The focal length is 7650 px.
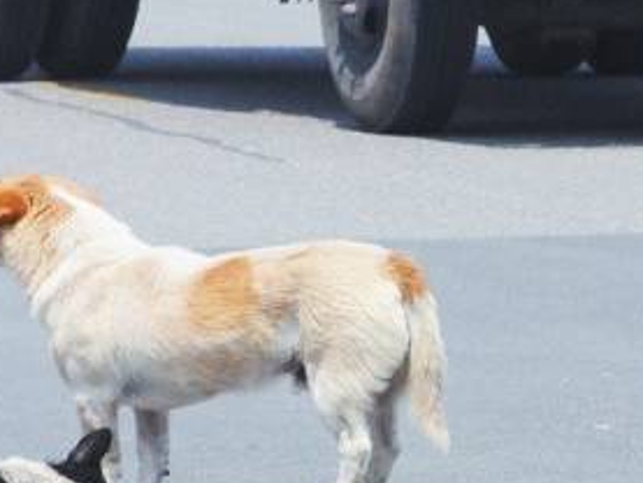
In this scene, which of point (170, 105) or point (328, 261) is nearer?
point (328, 261)

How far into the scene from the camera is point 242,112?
2566cm

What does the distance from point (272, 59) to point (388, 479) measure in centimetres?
1736

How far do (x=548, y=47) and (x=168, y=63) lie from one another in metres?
2.10

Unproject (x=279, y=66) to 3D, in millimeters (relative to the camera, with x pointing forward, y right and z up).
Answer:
(29670, -162, 679)

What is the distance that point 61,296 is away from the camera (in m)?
12.9

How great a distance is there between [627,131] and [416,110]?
51.3 inches

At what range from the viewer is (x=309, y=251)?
1241cm

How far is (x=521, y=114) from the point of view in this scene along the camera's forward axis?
83.8 feet

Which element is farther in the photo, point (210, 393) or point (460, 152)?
point (460, 152)

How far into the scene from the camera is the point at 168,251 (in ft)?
42.7

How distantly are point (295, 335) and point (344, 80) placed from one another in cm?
1170

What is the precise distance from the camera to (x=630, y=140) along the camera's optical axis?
23.8 metres

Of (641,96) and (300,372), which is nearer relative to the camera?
(300,372)

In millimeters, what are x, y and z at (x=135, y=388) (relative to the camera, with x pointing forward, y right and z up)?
(12675, -307, -244)

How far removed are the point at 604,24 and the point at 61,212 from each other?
10.5m

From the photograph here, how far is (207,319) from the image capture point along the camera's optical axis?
12.4 m

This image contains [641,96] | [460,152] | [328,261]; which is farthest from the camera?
[641,96]

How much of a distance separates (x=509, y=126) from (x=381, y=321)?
1250 centimetres

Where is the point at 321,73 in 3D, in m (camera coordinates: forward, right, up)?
(29.14, 0.00, 0.64)

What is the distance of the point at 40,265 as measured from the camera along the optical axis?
13.0 m

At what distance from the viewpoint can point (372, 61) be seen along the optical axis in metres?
23.7

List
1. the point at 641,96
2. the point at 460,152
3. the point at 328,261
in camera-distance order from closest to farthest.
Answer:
the point at 328,261 → the point at 460,152 → the point at 641,96
